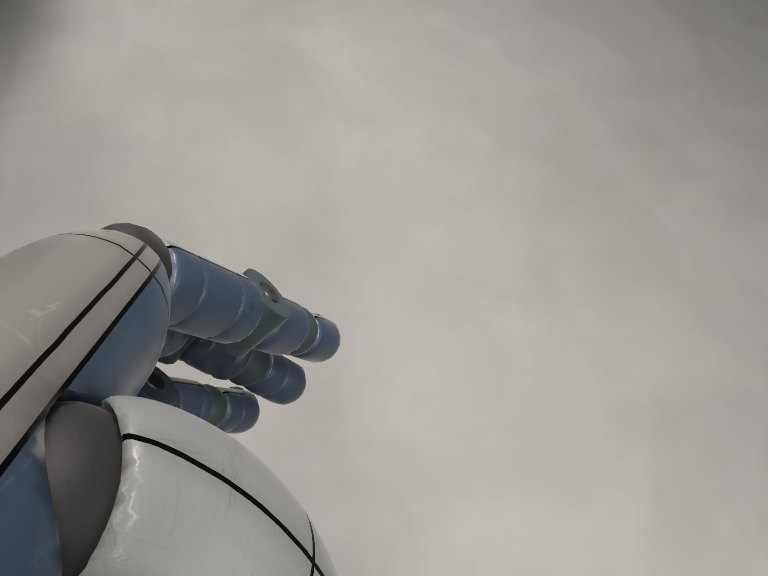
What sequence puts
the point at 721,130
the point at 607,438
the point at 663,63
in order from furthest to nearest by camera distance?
the point at 663,63
the point at 721,130
the point at 607,438

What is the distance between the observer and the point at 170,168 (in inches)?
60.47

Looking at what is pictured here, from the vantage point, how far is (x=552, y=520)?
130.0 cm

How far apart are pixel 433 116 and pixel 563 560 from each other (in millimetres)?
1178

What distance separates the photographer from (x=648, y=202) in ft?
6.40

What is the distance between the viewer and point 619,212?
188.9 cm

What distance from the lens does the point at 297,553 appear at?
0.09 meters

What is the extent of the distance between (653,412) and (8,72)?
1.63m

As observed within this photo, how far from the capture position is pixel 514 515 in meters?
1.28

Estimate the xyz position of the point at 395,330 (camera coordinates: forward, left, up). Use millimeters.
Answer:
(1452, -24, -89)

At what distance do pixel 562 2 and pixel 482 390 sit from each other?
1.70 metres

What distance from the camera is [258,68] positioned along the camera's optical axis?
1816mm

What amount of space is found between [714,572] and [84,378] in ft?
4.97

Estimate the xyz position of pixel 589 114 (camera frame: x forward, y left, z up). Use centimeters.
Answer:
(212.5, -63.1, 53.2)

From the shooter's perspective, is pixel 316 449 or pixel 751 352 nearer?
pixel 316 449

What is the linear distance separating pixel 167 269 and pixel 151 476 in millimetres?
61

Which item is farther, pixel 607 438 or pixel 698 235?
pixel 698 235

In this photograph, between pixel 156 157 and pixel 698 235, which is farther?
pixel 698 235

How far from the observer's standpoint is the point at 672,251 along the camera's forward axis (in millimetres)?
1856

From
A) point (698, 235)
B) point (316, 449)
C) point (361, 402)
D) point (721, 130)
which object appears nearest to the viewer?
point (316, 449)

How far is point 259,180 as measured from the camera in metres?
1.59

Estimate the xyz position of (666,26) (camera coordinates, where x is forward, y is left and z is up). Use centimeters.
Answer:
(261.6, -106.7, 98.7)

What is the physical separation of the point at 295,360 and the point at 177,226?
1.278ft
